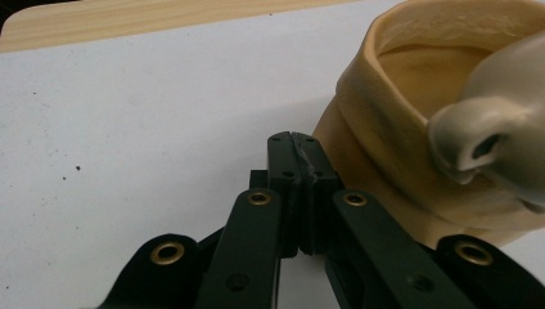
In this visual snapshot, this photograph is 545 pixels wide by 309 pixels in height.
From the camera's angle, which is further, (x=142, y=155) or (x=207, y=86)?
(x=207, y=86)

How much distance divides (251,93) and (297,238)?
0.106m

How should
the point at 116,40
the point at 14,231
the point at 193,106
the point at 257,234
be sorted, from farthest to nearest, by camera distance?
the point at 116,40 > the point at 193,106 > the point at 14,231 > the point at 257,234

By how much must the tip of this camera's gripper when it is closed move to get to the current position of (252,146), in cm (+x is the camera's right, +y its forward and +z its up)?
(-2.0, 3.4, 0.6)

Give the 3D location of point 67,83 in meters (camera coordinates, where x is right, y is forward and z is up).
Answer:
(-0.121, 0.164, 0.042)

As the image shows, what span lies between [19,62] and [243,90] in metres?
0.140

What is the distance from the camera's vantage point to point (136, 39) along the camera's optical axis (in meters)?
0.190

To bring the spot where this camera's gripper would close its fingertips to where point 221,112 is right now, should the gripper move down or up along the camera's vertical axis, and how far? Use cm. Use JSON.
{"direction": "up", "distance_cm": 2.6}

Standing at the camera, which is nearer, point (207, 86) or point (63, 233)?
point (63, 233)

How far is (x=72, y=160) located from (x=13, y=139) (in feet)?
0.115

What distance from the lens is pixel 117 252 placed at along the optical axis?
0.113 meters

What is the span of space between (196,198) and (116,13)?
20.6cm

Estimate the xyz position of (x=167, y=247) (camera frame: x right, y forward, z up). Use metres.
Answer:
(-0.023, 0.062, -0.021)

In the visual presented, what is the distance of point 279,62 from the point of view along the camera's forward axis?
0.604 ft

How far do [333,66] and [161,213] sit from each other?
0.138 meters

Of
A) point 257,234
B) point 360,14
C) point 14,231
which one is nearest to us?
point 257,234

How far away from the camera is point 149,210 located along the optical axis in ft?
0.405

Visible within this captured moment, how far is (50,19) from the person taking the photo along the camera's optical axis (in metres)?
0.228

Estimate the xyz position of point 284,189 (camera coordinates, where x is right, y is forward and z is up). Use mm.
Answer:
(4, 81, -10)

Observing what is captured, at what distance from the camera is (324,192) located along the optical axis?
0.079m

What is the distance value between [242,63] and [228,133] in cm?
5.7

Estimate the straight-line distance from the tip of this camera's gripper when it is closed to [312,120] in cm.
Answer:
5.3

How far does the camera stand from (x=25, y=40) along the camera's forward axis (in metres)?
0.213

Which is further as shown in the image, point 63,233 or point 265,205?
point 63,233

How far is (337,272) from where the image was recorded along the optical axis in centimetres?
7.6

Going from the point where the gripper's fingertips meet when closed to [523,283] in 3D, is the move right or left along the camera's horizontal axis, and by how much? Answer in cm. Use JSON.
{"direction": "right", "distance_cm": 3.7}

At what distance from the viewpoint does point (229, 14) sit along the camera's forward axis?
0.807 feet
